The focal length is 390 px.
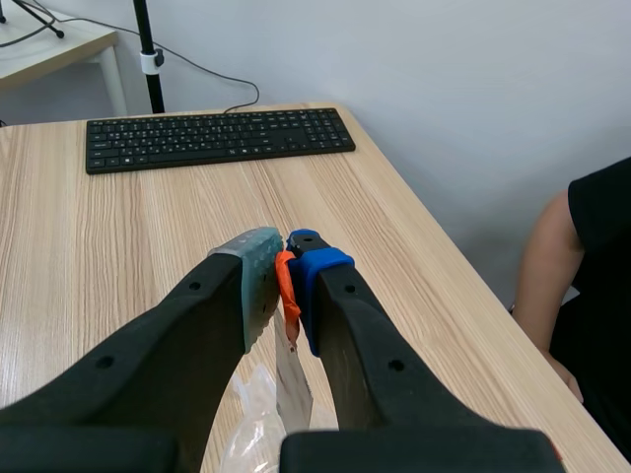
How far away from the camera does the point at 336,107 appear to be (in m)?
0.756

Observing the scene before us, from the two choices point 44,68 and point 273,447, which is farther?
point 44,68

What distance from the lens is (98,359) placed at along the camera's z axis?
63 millimetres

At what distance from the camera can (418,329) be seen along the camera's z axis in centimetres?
44.7

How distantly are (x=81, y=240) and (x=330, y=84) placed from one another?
518 mm

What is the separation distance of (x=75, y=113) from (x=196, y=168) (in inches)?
22.61

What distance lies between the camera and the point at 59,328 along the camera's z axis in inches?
15.19

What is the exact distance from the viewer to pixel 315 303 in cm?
10.4

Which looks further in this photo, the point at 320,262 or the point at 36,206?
the point at 36,206

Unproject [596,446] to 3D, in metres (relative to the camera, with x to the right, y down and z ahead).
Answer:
(0.278, 0.215, 0.383)

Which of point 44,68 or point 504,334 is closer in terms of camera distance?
point 504,334

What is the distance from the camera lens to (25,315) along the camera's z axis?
38.9 centimetres

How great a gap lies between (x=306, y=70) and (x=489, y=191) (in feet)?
1.453

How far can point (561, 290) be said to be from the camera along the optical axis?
2.025ft

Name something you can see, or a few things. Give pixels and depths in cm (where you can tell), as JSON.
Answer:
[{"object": "plate", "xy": [294, 379]}, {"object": "sleeve", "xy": [605, 209], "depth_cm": 53.4}, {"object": "orange tag", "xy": [287, 292]}, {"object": "cup", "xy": [248, 439], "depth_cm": 34.3}, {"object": "black keyboard", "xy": [212, 140], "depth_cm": 61.0}]

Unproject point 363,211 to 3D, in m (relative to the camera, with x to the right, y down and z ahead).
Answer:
(0.062, -0.034, 0.571)

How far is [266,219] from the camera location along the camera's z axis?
0.531 metres

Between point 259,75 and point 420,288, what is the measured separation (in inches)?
21.89
